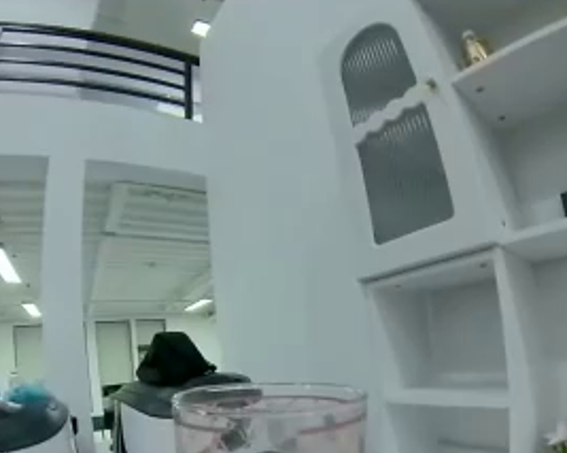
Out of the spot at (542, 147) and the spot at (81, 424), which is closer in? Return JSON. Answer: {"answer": "spot at (542, 147)"}
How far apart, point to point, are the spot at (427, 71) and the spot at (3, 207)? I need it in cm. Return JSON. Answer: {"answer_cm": 320.5}
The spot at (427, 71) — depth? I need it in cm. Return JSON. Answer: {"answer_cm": 62.1}
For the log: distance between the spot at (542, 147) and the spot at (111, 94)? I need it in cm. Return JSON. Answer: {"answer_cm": 274.2}
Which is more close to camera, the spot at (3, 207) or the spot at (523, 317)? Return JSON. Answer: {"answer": "spot at (523, 317)"}
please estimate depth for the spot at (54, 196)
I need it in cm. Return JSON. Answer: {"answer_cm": 162.9}
